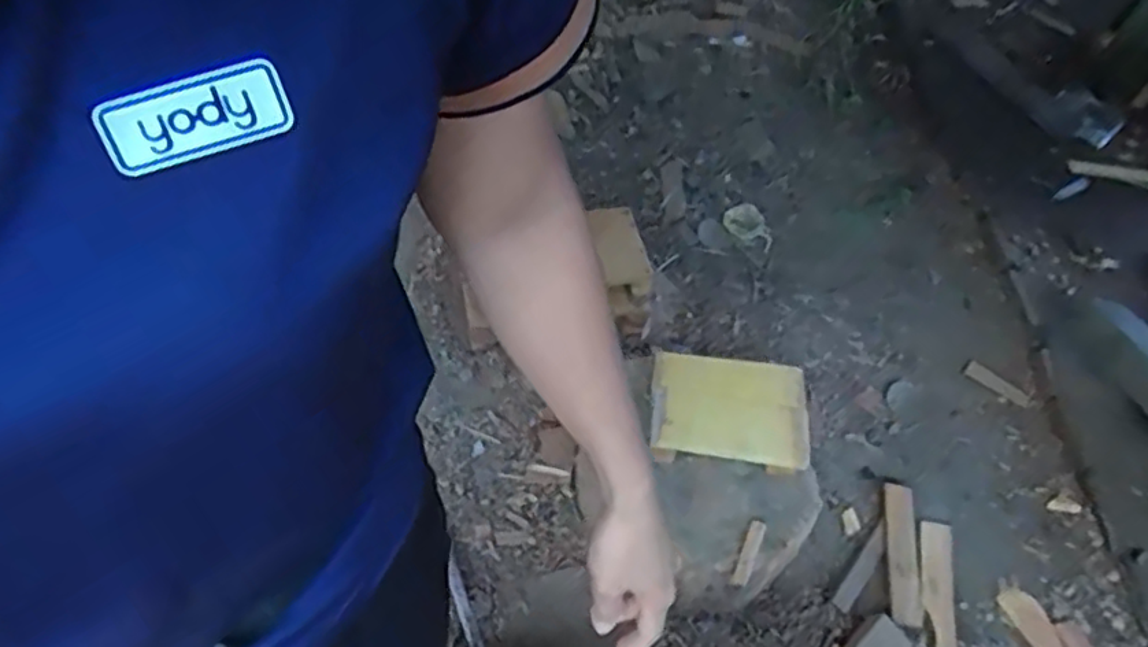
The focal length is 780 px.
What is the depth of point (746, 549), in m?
1.190
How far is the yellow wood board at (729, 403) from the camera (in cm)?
127.1
